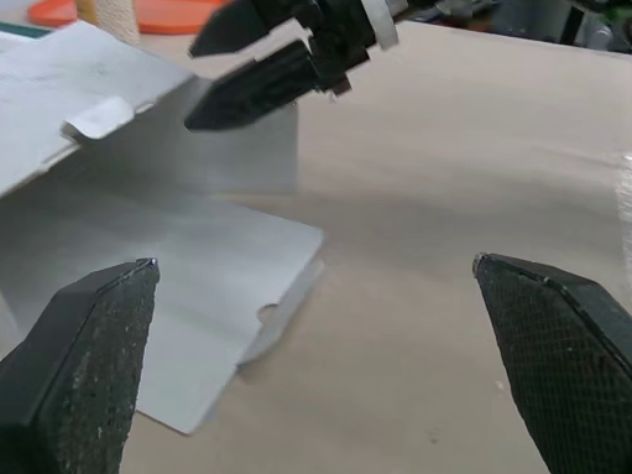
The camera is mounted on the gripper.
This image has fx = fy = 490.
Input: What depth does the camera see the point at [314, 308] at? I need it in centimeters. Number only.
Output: 24.6
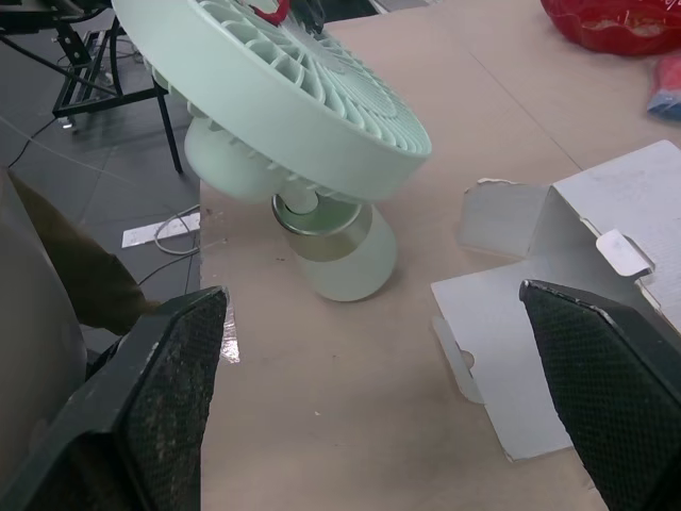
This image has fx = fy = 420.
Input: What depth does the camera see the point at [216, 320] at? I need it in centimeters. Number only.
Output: 9.3
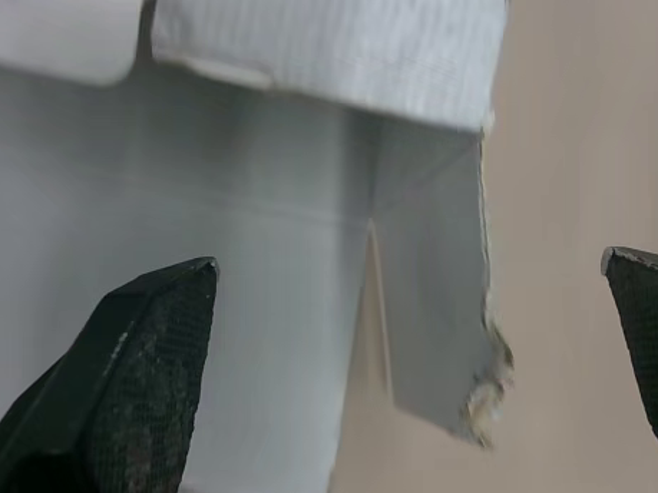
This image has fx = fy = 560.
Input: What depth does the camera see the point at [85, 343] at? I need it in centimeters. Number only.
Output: 7.0
